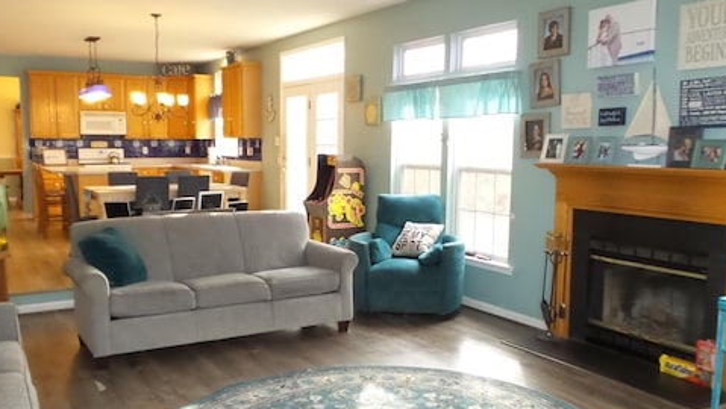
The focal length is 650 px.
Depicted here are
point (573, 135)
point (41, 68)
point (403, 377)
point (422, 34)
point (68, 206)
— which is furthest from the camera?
point (41, 68)

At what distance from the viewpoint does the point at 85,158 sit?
37.4ft

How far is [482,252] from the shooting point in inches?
237

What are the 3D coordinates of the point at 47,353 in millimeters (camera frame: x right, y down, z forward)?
(-2223, 1053, 4527)

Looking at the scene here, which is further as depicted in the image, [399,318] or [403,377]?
[399,318]

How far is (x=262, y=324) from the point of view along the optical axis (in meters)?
4.75

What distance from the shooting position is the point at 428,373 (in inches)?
165

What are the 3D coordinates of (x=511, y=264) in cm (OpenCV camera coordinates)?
(127, 51, 560)

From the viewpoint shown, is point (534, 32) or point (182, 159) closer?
point (534, 32)

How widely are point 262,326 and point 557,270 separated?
7.45 ft

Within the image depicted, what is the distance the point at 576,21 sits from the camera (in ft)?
16.3

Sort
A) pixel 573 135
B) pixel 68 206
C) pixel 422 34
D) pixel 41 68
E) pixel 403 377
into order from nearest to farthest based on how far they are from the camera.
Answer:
1. pixel 403 377
2. pixel 573 135
3. pixel 422 34
4. pixel 68 206
5. pixel 41 68

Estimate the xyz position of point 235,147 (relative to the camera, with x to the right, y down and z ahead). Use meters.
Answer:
(-2.15, -0.96, 10.98)

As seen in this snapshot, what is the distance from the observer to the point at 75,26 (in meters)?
8.25

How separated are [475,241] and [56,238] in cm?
600

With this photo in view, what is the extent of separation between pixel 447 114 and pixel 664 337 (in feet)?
8.73

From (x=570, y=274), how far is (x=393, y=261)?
58.6 inches

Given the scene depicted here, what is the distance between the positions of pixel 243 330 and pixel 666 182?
9.97 feet

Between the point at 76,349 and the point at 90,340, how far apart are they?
0.52 meters

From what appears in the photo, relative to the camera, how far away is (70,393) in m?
3.85

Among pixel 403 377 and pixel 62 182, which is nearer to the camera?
pixel 403 377

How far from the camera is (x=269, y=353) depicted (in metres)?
4.60

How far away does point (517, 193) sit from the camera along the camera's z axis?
552 cm
